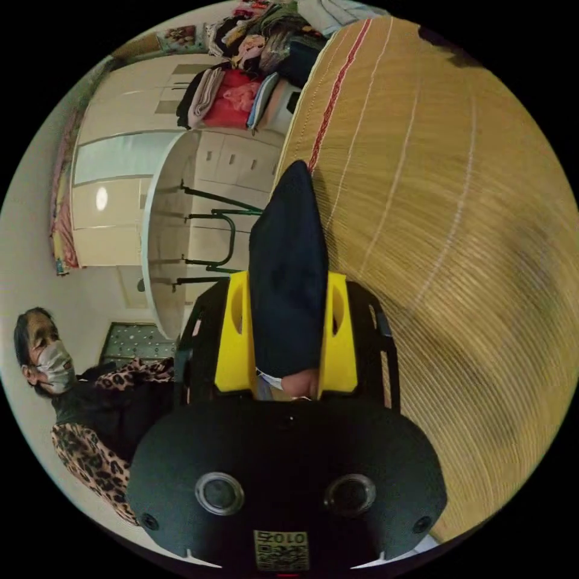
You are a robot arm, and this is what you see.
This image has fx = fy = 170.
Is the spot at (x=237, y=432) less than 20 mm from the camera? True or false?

false

